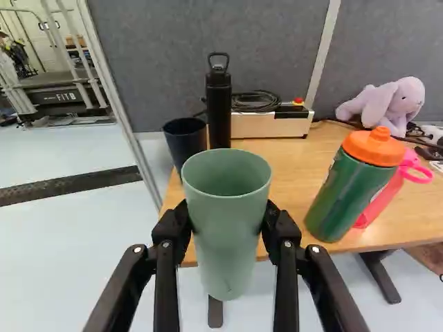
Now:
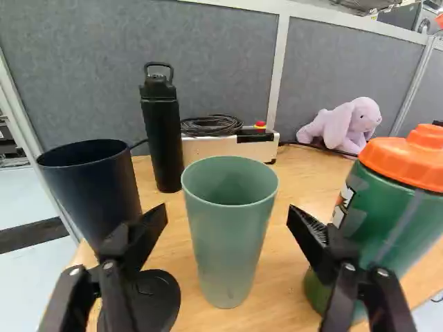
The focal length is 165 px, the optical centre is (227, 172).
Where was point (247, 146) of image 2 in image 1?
[282, 122]
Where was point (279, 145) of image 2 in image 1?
[315, 121]
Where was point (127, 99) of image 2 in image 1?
[186, 77]
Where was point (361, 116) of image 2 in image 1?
[403, 97]
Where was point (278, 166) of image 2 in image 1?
[308, 141]
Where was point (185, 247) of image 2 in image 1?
hidden
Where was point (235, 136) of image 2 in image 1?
[273, 113]
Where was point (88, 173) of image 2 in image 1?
[190, 139]
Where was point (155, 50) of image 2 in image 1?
[212, 31]
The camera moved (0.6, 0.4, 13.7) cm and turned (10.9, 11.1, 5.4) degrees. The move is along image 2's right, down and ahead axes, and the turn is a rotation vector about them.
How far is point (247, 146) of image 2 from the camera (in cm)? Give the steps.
Same point in image 1: (282, 122)
Lens distortion: small
Corrected for the turn = (282, 122) rotated by (-10.9, -11.1, -5.4) degrees = (244, 153)
Parallax in y = 153 - 146 = 7 px, too small to triangulate
Depth ≈ 51.1 cm
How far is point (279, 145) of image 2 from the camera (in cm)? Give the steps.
Same point in image 1: (315, 121)
Lens distortion: small
Corrected for the turn = (315, 121) rotated by (-10.9, -11.1, -5.4) degrees = (272, 151)
Parallax in x = 272 - 279 = -7 px, too small to triangulate
Depth ≈ 72.6 cm
